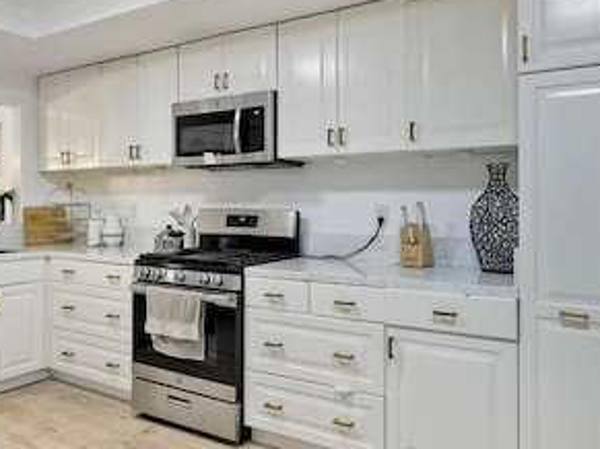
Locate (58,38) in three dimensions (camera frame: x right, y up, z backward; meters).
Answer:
(-1.45, 1.12, -3.23)

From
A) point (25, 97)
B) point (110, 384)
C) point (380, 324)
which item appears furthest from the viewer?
point (25, 97)

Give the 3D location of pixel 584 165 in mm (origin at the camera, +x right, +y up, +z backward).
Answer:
(1006, 216, -2062)

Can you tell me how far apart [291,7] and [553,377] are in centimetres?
204

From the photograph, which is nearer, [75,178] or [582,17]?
[582,17]

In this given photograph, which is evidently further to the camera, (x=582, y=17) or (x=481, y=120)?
(x=481, y=120)

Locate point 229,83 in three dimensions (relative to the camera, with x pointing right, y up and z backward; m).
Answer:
(-0.42, 0.83, -3.21)

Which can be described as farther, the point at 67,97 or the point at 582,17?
the point at 67,97

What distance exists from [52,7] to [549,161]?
2759mm

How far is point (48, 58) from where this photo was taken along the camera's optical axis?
368 centimetres

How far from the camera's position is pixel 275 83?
10.1 ft

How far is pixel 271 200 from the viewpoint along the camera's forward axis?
3.48m

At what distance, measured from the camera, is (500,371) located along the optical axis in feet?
7.38

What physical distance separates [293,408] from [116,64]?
2542mm

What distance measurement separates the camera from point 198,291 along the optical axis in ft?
9.56

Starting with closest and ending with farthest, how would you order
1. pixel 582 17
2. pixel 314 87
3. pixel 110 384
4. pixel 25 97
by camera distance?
1. pixel 582 17
2. pixel 314 87
3. pixel 110 384
4. pixel 25 97

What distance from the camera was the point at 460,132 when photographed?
2.57 m

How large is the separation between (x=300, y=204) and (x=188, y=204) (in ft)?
2.96

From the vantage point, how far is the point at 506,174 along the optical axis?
2.77 m

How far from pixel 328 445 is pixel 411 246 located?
1.02 meters

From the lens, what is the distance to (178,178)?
3.91 meters

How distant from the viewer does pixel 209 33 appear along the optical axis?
3.23 metres

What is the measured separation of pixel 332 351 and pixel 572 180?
1.23 m
